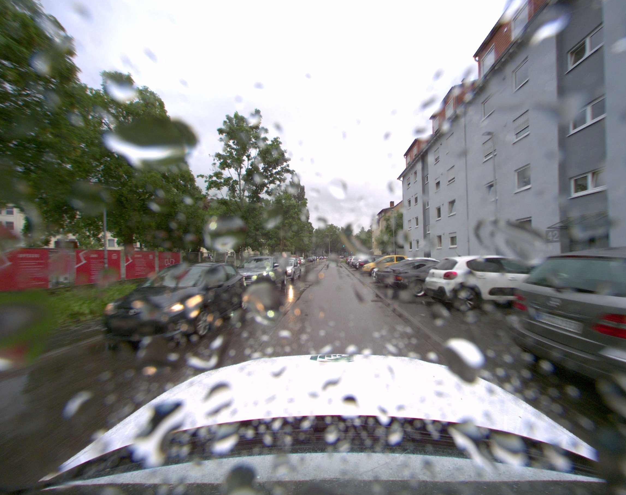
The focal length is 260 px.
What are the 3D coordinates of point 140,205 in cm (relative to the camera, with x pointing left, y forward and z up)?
(1179, 1904, 281)

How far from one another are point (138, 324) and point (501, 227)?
59.6 ft

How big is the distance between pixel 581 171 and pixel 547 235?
297 cm

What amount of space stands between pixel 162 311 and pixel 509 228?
17.4 metres

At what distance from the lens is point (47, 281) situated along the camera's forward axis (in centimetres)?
1022

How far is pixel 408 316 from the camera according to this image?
644 cm

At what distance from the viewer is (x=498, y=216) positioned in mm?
15667

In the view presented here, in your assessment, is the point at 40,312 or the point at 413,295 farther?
the point at 413,295

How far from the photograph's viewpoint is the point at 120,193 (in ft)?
52.1

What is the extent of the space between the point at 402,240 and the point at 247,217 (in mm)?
30512

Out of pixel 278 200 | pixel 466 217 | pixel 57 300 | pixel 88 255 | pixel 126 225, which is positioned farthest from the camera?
pixel 278 200

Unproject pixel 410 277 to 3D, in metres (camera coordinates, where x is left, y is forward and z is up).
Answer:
(-3.66, 9.60, -1.10)

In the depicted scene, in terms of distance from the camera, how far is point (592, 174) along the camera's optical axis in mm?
10251

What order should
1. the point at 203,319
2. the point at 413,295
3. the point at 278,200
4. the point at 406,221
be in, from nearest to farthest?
1. the point at 203,319
2. the point at 413,295
3. the point at 278,200
4. the point at 406,221

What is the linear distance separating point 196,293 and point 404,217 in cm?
3567

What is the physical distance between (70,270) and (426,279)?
13516mm

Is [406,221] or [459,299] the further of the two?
[406,221]

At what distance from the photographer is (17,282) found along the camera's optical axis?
30.7 ft

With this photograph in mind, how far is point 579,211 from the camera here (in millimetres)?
10673

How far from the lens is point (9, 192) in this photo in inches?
322

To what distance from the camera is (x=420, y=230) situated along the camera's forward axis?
30.2 metres

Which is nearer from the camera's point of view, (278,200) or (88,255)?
(88,255)

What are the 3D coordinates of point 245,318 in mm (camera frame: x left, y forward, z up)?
(1945, 7835, -2046)
